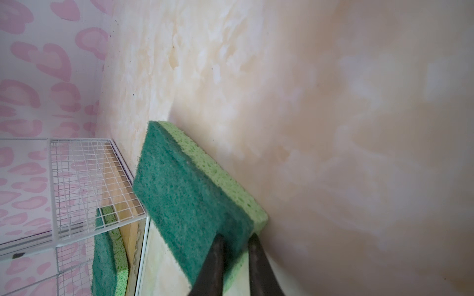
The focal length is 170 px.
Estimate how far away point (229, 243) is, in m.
0.086
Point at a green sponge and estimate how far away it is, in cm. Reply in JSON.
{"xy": [184, 195], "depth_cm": 10.8}
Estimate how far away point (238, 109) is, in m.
0.106
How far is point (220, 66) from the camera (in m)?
0.115
